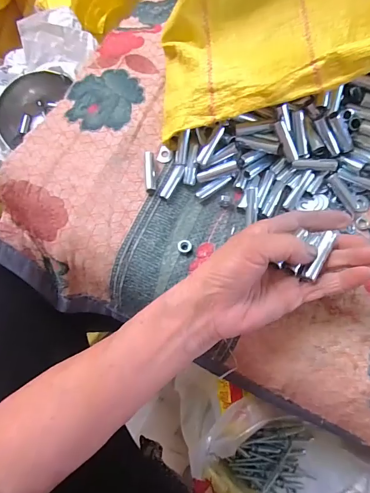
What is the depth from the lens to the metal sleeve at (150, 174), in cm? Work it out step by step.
Edges: (149, 151), (151, 193)
Actual size across the view: about 4.3 cm
Size in the image = sqrt((151 - 149)^2 + (193 - 151)^2) = 42 px
Focal length: about 340 px
Distance = focal length * actual size / size in the image = 340 * 4.3 / 42 = 34.8 cm
